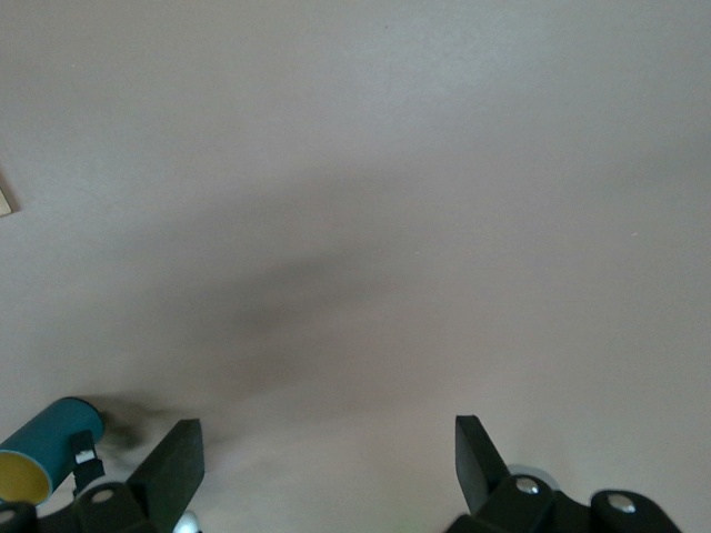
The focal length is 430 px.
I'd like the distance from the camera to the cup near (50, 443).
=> Depth: 18.5 inches.
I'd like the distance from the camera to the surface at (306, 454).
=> Depth: 22.5 inches.
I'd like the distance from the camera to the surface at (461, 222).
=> Depth: 18.2 inches.
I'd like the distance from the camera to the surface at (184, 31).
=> Depth: 16.0 inches.
